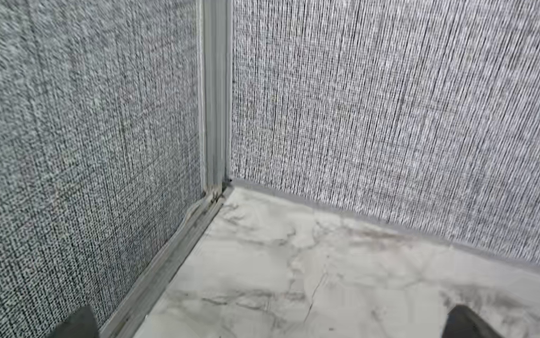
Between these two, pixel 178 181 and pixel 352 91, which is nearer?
pixel 352 91

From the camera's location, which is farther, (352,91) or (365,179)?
(365,179)

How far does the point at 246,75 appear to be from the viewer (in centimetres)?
57.1

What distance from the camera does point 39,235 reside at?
13.49 inches

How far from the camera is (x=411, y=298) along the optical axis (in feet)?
1.54

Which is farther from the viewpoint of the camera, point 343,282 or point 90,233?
point 343,282

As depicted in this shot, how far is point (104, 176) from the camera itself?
40.6 centimetres

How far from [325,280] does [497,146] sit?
0.986ft

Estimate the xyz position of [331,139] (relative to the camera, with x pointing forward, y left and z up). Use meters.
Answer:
(0.580, -0.102, 0.046)

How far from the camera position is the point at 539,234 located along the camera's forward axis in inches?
21.21

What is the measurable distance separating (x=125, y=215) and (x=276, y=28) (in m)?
0.33

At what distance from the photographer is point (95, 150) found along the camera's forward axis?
15.01 inches

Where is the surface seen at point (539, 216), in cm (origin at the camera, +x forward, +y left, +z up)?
(52.7, -39.3, -6.2)

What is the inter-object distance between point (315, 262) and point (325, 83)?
245 mm

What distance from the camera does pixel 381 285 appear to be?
0.48 m

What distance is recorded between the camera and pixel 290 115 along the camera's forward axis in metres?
0.58

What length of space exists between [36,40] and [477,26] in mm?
487

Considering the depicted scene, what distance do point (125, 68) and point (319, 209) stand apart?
36.1cm

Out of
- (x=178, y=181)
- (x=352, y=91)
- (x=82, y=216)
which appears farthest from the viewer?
(x=178, y=181)

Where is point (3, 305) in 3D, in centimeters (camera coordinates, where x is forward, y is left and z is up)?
(32.4, 23.4, -11.0)

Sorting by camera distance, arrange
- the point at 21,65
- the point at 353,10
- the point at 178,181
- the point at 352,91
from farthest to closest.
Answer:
the point at 178,181
the point at 352,91
the point at 353,10
the point at 21,65

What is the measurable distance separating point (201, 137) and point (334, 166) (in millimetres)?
233

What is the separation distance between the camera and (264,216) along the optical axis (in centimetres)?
56.6
